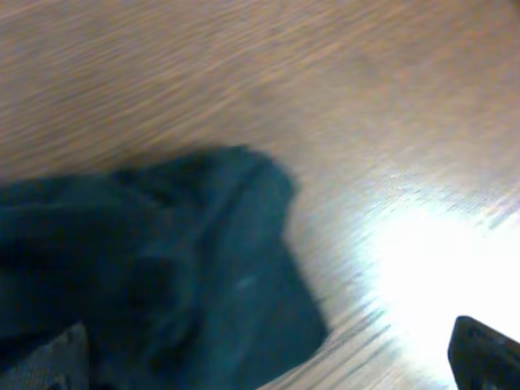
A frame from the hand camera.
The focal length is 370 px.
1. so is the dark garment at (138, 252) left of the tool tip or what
Yes
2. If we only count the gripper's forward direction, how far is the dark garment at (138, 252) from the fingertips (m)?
0.067
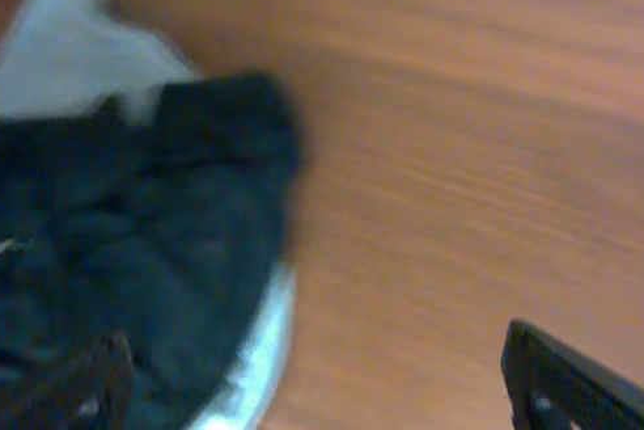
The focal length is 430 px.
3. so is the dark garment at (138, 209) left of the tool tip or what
Yes
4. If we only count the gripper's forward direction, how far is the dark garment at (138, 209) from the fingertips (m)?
0.153
